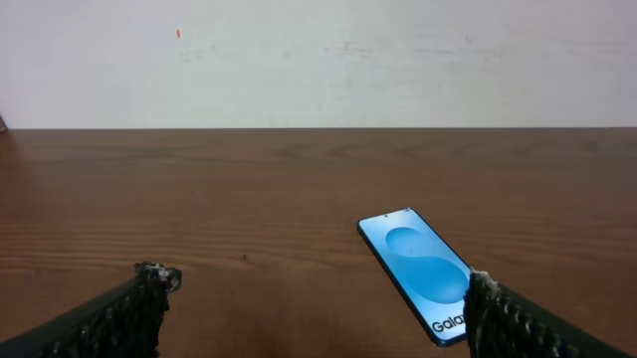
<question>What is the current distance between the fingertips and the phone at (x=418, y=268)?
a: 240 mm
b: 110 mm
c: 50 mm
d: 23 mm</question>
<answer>a: 240 mm</answer>
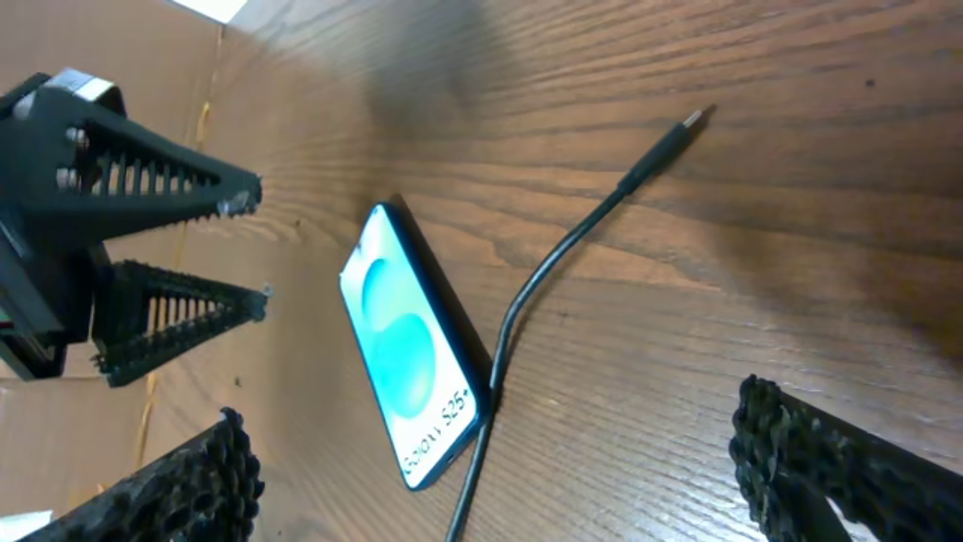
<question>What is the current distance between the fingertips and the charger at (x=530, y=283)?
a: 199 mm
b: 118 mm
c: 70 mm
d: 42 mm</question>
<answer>b: 118 mm</answer>
